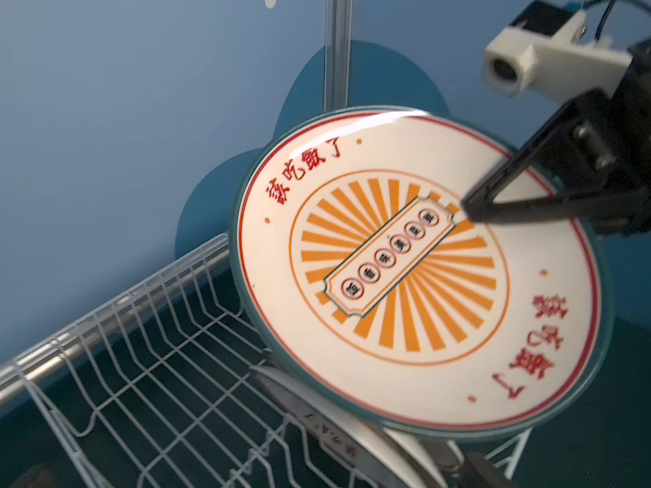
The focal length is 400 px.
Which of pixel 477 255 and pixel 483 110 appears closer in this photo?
pixel 477 255

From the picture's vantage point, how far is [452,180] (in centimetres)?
27.1

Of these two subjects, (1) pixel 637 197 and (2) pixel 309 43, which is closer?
(1) pixel 637 197

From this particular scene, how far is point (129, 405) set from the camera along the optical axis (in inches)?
18.54

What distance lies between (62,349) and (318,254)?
0.391 meters

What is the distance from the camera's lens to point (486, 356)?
21.4 centimetres

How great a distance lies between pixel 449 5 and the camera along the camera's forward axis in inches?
26.82

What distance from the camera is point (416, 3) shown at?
2.311ft

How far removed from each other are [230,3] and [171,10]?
10.6cm

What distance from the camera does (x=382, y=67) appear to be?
0.774 meters

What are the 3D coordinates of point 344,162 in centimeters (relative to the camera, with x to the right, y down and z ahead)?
(0.9, -4.8, 26.8)

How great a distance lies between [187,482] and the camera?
0.406m

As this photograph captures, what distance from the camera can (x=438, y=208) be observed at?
262mm

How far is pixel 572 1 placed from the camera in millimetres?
608

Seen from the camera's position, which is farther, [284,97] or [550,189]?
[284,97]

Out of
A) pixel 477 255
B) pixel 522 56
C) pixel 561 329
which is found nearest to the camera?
pixel 561 329

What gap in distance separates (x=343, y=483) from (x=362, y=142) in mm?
341

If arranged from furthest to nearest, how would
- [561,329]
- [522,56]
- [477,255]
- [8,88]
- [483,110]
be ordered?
[483,110], [8,88], [522,56], [477,255], [561,329]

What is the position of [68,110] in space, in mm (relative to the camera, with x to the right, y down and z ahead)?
(-304, -147, 423)

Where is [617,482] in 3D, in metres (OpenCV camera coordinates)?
(0.300, 0.235, 0.483)

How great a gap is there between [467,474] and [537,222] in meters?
0.195

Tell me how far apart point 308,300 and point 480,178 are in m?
0.136

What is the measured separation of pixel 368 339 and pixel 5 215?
437 mm
